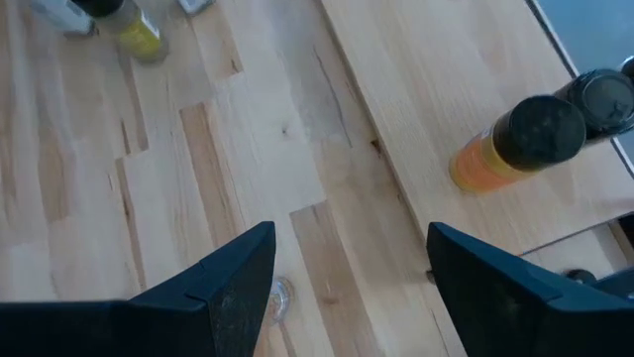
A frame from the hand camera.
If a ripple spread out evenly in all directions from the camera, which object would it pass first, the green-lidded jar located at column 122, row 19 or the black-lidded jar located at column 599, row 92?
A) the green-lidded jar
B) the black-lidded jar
B
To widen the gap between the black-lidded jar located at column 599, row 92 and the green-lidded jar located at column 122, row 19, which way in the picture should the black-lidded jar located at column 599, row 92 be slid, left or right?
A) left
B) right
B
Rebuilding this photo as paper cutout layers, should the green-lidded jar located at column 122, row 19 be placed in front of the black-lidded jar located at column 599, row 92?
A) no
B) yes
A
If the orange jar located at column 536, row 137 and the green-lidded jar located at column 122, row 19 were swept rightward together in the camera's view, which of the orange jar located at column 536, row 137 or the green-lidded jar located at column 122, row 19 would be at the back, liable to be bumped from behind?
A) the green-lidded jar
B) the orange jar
A
